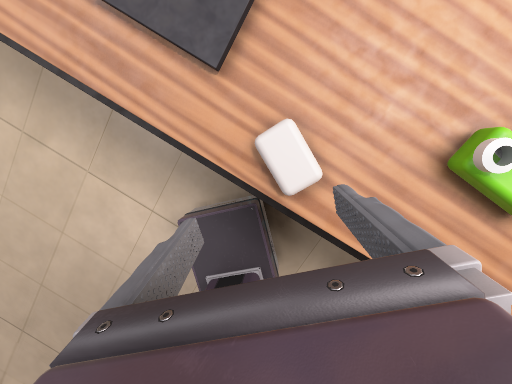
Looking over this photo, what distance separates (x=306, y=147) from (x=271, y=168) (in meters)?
0.078

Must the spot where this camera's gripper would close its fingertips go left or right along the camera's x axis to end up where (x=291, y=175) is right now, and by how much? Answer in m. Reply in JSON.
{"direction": "right", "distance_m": 0.062}

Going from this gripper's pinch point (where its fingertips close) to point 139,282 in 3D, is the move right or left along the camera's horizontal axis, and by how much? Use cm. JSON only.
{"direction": "left", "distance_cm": 6.4}

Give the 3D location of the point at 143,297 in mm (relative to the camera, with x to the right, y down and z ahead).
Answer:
(-51, 48, 104)

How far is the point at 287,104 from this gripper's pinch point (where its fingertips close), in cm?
33.8

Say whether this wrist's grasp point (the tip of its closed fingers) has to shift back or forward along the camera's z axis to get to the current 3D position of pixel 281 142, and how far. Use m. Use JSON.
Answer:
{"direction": "forward", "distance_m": 0.254}

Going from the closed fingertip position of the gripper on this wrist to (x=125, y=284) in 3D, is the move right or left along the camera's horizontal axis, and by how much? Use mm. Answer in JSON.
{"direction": "left", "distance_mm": 72}

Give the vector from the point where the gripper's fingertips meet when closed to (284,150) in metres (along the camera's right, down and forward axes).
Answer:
(0.047, -0.099, 0.256)

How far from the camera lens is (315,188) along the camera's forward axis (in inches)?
18.95

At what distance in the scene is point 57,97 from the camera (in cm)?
128.2

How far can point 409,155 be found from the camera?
1.471 feet

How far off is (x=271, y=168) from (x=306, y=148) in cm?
7.7

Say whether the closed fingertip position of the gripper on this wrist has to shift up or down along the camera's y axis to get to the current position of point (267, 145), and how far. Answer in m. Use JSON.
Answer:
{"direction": "up", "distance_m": 0.109}

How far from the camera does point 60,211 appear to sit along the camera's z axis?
142.1 cm

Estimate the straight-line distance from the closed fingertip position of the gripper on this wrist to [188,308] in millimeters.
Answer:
120

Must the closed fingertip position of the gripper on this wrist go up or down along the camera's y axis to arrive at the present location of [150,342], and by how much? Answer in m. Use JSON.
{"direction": "down", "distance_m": 0.020}

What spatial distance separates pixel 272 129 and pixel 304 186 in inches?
5.03

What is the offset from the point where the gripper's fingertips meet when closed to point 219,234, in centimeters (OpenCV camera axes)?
(-17.8, 17.9, 88.2)

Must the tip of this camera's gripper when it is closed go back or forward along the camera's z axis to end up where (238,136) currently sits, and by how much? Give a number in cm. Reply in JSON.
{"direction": "forward", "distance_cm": 29.4}

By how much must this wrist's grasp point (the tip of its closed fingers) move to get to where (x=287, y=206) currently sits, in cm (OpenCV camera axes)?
(6.1, 1.2, 31.1)
